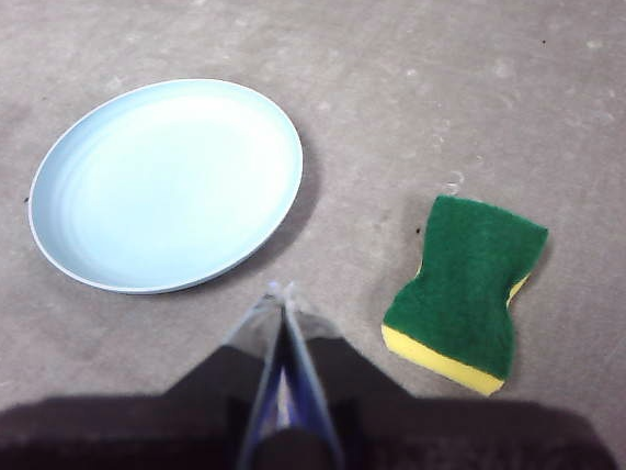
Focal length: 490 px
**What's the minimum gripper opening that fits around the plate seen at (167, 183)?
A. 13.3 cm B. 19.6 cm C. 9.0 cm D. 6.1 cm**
B.

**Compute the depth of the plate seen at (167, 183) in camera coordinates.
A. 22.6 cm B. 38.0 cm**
B.

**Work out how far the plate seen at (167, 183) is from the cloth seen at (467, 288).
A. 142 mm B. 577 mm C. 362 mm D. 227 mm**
D.

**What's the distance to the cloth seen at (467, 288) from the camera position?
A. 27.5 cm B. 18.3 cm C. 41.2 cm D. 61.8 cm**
A.

